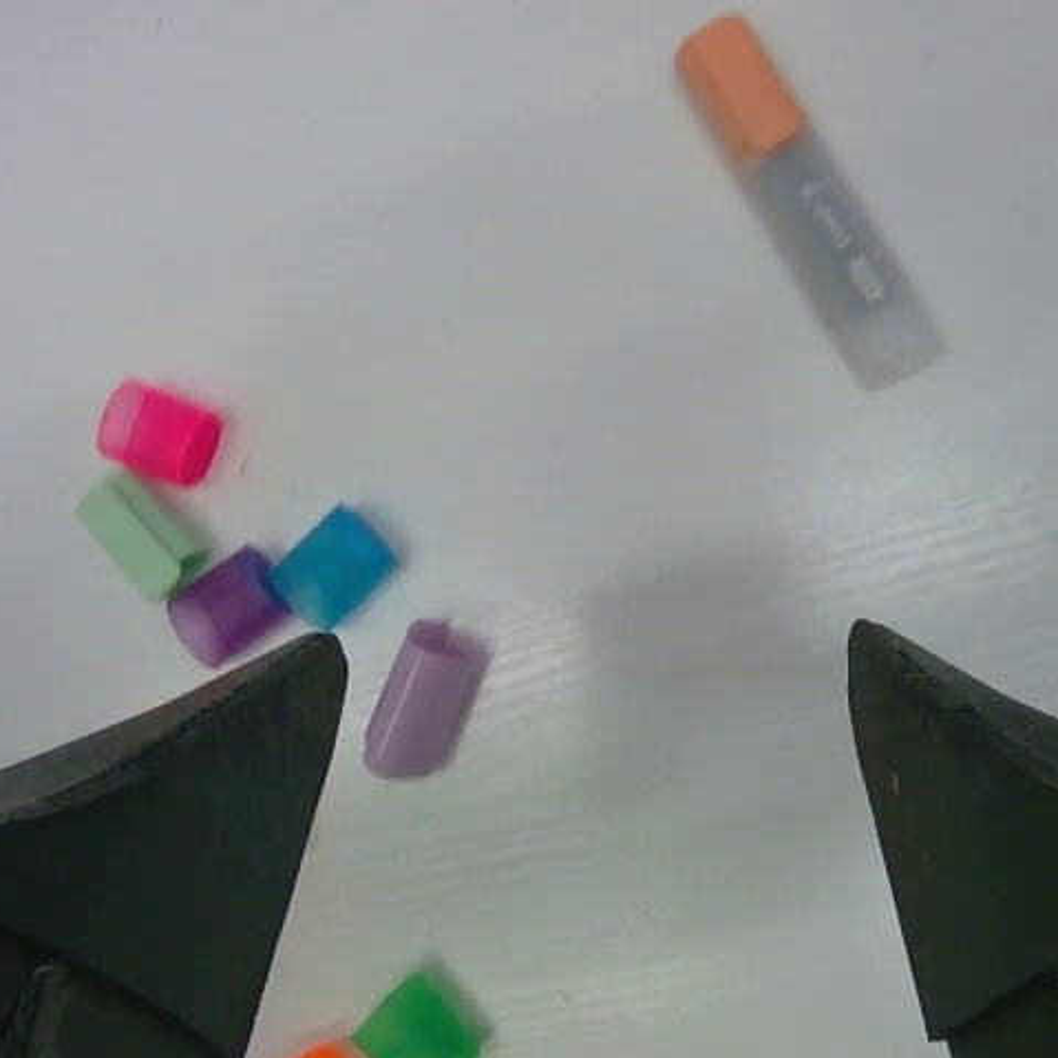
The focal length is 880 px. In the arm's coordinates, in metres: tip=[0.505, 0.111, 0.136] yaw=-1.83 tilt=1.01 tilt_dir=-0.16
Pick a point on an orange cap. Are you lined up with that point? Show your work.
Orange cap: pixel (729, 71)
Going straight down, the gripper lands at: (666, 649)
Error right in the picture ≈ 0.024 m
Error up in the picture ≈ 0.162 m
Picture right, in the arm's axes = (cos(yaw), sin(yaw)) = (cos(-1.83), sin(-1.83)) = (-0.256, -0.967)
Picture up, in the arm's axes = (-sin(yaw), cos(yaw)) = (0.967, -0.256)
Move = error right * picture right + error up * picture up = 0.024 * (-0.256, -0.967) + 0.162 * (0.967, -0.256) = (0.151, -0.065) m
New position = tip + move = (0.505, 0.111) + (0.151, -0.065) = (0.656, 0.046) m
Length of the move = sqrt(0.151^2 + (-0.065)^2) = 0.164 m
Lined up (within 0.02 m)? 0.164 >= 0.02, so no
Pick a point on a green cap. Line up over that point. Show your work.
Green cap: pixel (149, 542)
Going straight down, the gripper lands at: (666, 649)
Error right in the picture ≈ -0.155 m
Error up in the picture ≈ 0.034 m
Picture right, in the arm's axes = (cos(yaw), sin(yaw)) = (cos(-1.83), sin(-1.83)) = (-0.256, -0.967)
Picture up, in the arm's axes = (-sin(yaw), cos(yaw)) = (0.967, -0.256)
Move = error right * picture right + error up * picture up = -0.155 * (-0.256, -0.967) + 0.034 * (0.967, -0.256) = (0.073, 0.141) m
New position = tip + move = (0.505, 0.111) + (0.073, 0.141) = (0.578, 0.252) m
Length of the move = sqrt(0.073^2 + 0.141^2) = 0.159 m
Already lined up (within 0.02 m)? 0.159 >= 0.02, so no
